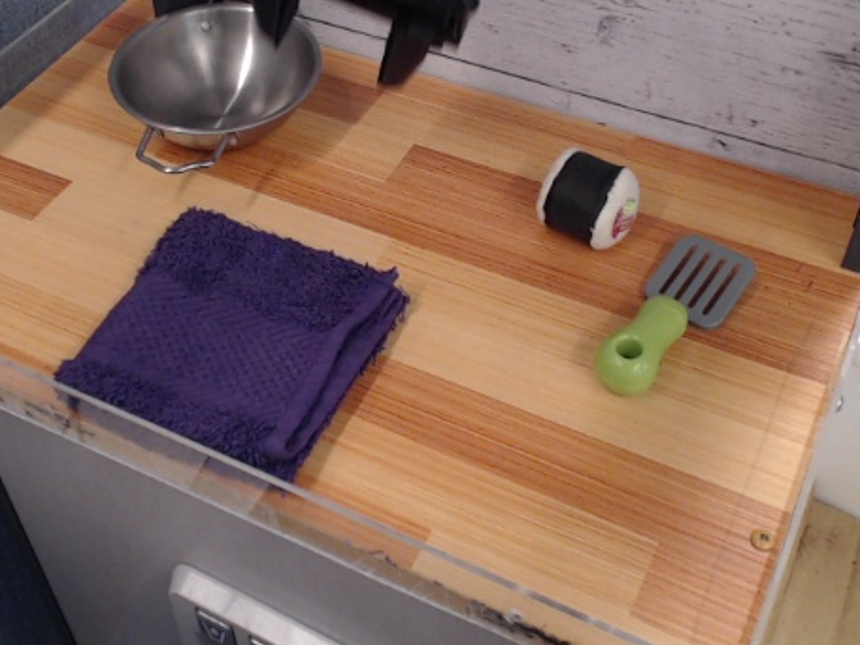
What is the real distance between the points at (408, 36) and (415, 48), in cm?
0.7
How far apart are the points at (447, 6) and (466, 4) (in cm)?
0.8
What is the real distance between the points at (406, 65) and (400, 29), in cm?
2.2
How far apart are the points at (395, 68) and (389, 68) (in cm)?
0.3
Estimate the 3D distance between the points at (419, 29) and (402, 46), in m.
0.012
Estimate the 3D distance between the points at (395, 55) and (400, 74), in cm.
1.4
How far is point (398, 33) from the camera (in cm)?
46.6
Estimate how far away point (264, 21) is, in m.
0.494
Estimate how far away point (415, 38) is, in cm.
46.6
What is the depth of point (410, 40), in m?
0.468
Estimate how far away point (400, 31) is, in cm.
46.7
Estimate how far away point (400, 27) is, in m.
0.468
